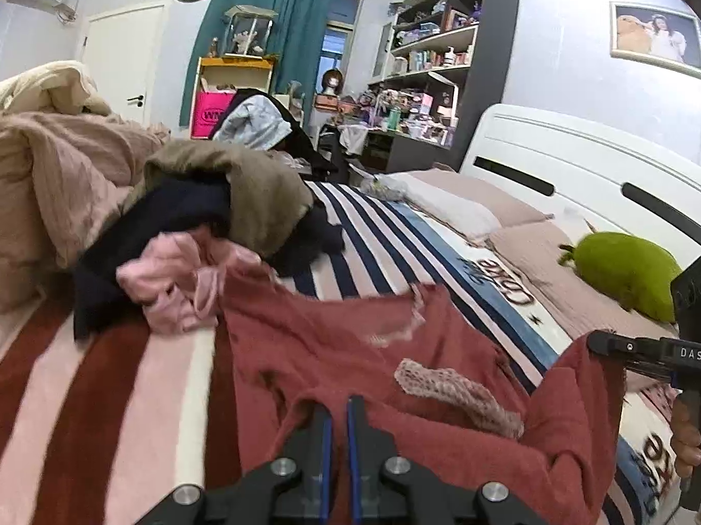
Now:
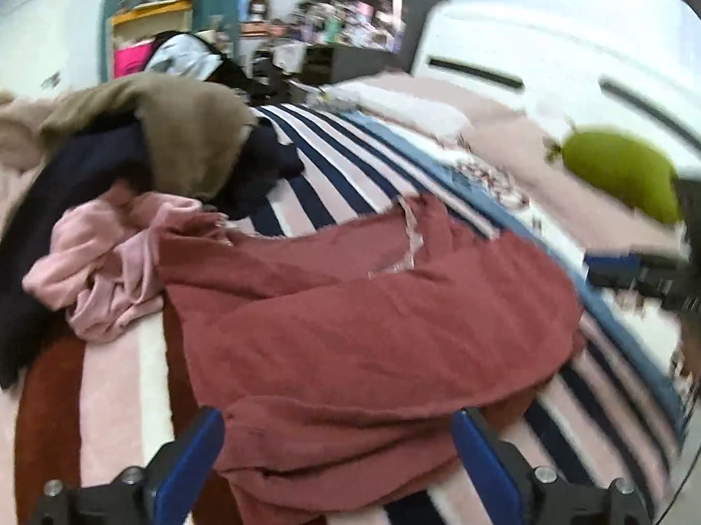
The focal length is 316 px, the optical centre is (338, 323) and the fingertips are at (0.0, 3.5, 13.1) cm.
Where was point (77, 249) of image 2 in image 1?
[167, 264]
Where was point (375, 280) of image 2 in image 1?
[377, 342]
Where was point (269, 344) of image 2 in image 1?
[292, 366]
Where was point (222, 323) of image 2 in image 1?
[261, 345]
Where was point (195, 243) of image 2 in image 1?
[251, 284]
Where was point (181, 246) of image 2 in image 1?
[240, 284]
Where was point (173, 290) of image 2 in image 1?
[228, 313]
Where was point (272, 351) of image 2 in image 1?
[294, 372]
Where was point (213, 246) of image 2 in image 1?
[263, 290]
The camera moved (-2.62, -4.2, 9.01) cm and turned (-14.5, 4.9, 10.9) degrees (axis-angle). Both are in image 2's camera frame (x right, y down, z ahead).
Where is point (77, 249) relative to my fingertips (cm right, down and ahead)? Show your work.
Same point in image 1: (167, 264)
Lens distortion: too large to triangulate
Depth ≈ 18.0 cm
Right of the camera ≈ -20.6 cm
Down from the camera ≈ -5.9 cm
Offset = (right, down, depth) − fingertips = (-20.6, -5.9, 18.0) − (0.0, 3.5, 13.1) = (-20.6, -9.4, 4.9) cm
Between the fingers? no
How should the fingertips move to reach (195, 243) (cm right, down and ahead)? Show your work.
Same point in image 1: (251, 284)
Lens distortion: too large to triangulate
Depth ≈ 22.9 cm
Right of the camera ≈ -11.5 cm
Down from the camera ≈ -6.5 cm
Offset = (right, down, depth) − fingertips = (-11.5, -6.5, 22.9) − (0.0, 3.5, 13.1) = (-11.5, -10.0, 9.8) cm
Between the fingers? no
